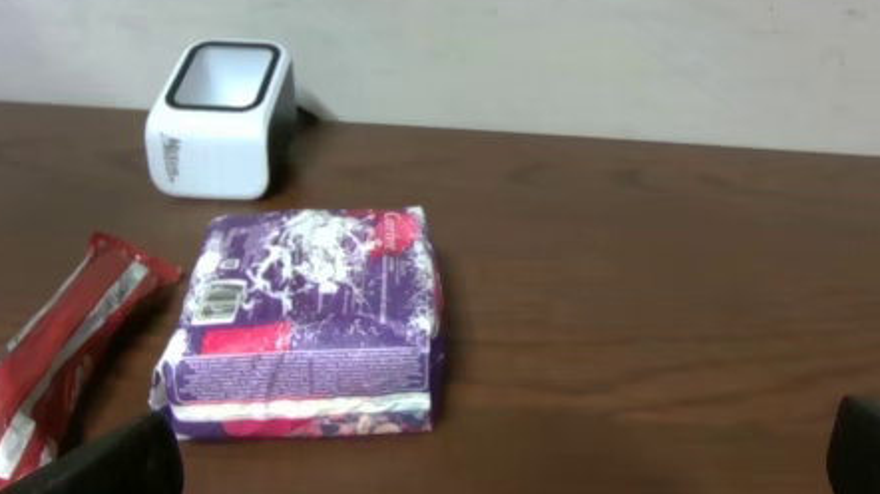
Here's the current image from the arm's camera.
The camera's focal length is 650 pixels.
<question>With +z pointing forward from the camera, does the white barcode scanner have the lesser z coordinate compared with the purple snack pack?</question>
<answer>No.</answer>
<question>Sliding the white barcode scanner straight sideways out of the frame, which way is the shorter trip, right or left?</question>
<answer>Left.</answer>
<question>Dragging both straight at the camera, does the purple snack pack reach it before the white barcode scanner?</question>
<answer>Yes.</answer>
